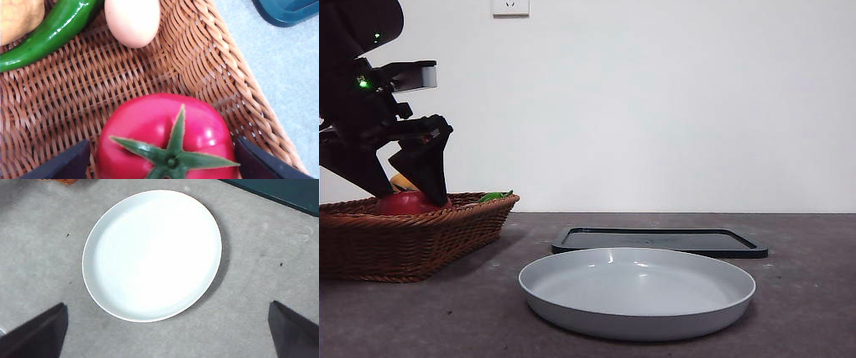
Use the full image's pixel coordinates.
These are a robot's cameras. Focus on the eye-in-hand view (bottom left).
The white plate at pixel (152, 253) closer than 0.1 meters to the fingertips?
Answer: no
